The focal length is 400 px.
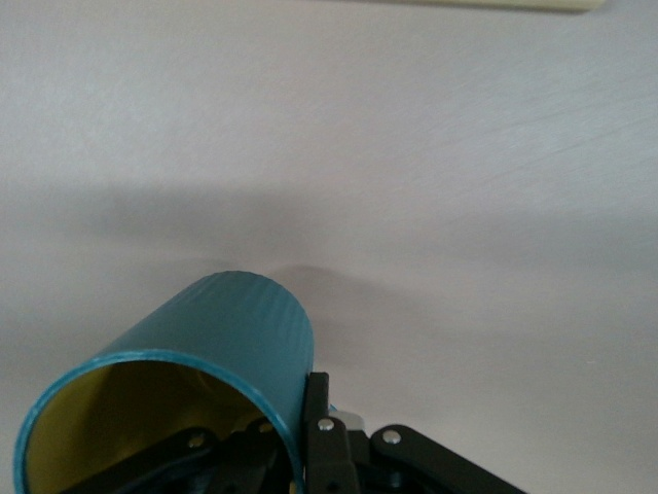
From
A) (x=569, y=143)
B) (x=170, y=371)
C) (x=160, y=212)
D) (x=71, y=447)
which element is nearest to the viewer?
(x=71, y=447)

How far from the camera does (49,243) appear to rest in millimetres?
251

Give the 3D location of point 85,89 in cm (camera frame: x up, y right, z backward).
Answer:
(9.3, -14.4, -23.0)

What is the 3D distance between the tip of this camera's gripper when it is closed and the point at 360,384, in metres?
0.095

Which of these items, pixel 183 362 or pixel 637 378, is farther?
pixel 637 378

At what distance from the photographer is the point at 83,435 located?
0.448ft

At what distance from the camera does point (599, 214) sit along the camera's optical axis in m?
0.220

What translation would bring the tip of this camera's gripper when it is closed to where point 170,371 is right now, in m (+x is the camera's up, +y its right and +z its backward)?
(0.001, -0.066, -0.025)

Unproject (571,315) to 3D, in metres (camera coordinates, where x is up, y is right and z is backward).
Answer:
(-0.039, 0.140, -0.231)

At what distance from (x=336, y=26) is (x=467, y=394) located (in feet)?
0.747

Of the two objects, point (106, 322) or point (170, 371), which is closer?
point (170, 371)

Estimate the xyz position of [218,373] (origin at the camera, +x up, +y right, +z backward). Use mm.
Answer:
(-33, -30, -106)

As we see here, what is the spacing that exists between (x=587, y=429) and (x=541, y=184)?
15.5cm

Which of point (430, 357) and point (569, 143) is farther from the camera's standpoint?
point (430, 357)

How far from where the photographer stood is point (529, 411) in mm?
244

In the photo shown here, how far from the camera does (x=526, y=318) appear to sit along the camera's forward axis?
234 millimetres

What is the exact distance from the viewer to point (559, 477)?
0.250 meters

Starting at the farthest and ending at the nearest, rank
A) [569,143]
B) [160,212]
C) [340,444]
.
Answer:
1. [160,212]
2. [569,143]
3. [340,444]

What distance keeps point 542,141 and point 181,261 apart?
0.722ft

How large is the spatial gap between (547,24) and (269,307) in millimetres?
200

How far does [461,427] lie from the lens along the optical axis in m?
0.250

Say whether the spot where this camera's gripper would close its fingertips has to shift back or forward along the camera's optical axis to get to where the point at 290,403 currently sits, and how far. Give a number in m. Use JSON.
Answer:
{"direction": "back", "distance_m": 0.045}

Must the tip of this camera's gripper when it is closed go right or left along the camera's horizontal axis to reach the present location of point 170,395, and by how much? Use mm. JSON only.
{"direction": "left", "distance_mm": 63}

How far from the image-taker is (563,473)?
0.250 meters

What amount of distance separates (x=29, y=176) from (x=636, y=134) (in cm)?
35.2

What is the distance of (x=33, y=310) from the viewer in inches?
10.27

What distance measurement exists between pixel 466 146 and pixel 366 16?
88 millimetres
